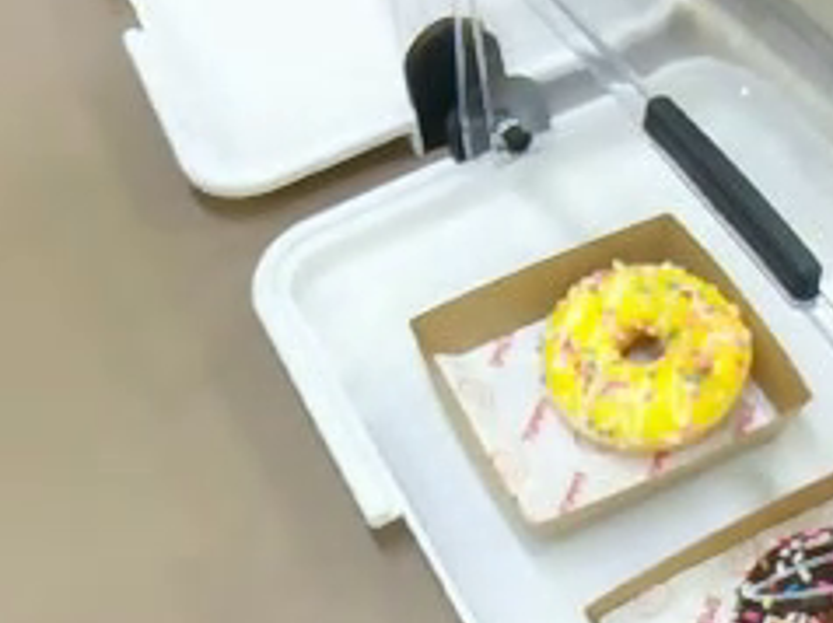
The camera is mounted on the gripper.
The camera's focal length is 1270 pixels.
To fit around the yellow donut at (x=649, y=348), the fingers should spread 94 millimeters.
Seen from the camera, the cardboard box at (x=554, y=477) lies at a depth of 564 millimeters.
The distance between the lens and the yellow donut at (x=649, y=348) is 567 millimeters.
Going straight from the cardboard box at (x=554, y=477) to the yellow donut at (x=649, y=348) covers 73 millimeters.
